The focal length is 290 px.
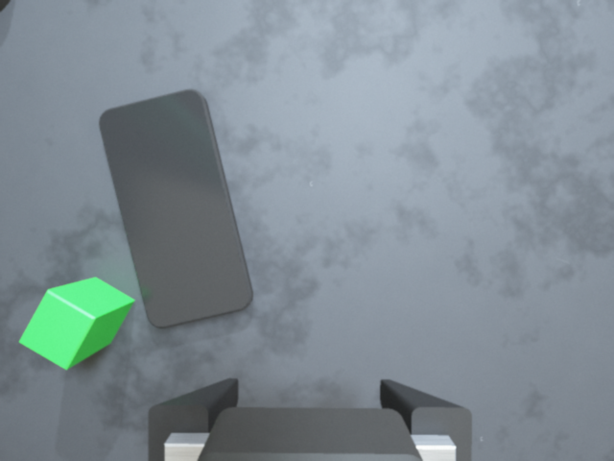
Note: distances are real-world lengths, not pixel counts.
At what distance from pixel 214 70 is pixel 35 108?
0.134 metres

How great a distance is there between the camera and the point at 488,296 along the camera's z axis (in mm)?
209

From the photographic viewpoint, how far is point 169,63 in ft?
0.682

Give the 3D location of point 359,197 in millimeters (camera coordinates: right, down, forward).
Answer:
(38, -24, 208)

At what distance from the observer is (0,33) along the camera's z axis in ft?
0.686

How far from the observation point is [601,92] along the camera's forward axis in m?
0.203

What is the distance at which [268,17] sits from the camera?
0.675ft

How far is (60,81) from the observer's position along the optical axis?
8.25 inches

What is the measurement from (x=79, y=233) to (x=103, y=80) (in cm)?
11.3

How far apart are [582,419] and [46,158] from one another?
1.430ft

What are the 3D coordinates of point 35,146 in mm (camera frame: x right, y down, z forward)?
(-199, -61, 211)

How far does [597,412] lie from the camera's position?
0.690 ft

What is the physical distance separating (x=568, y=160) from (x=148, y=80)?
1.005 feet

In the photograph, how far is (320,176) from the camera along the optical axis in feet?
0.684
